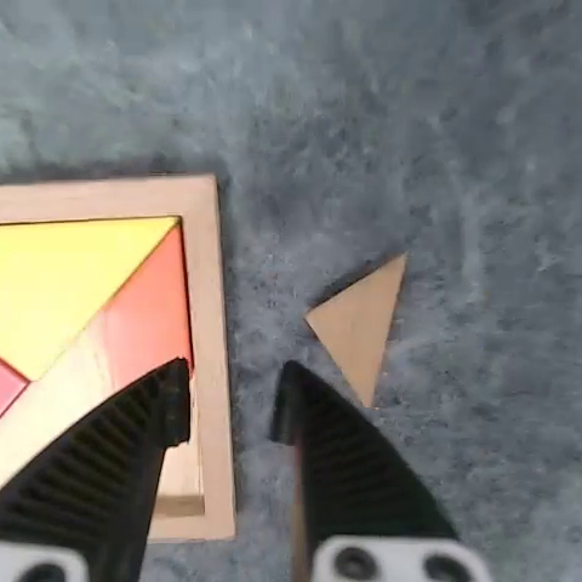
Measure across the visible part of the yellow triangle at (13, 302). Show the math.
Real size ≈ 4.8 cm
Edges: (10, 224), (17, 370)
Apparent size = √((17 − 10)² + (370 − 224)²) = 146 px
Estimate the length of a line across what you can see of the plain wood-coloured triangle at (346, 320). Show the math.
Real size ≈ 2.5 cm
Edges: (309, 312), (389, 331)
Apparent size = √((389 − 309)² + (331 − 312)²) = 82 px
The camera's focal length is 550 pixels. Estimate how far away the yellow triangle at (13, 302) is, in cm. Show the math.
Distance from the camera = focal length × real size ÷ apparent size = 550 × 4.8 ÷ 146 = 18.1 cm
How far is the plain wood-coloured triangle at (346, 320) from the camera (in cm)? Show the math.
Distance from the camera = focal length × real size ÷ apparent size = 550 × 2.5 ÷ 82 = 16.8 cm
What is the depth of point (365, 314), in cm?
16.7
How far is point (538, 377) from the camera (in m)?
0.183
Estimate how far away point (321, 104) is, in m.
0.160
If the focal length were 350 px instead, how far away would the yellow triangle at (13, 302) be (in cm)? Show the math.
Distance from the camera = focal length × real size ÷ apparent size = 350 × 4.8 ÷ 146 = 11.5 cm
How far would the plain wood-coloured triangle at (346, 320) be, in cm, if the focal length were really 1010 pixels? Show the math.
Distance from the camera = focal length × real size ÷ apparent size = 1010 × 2.5 ÷ 82 = 30.8 cm
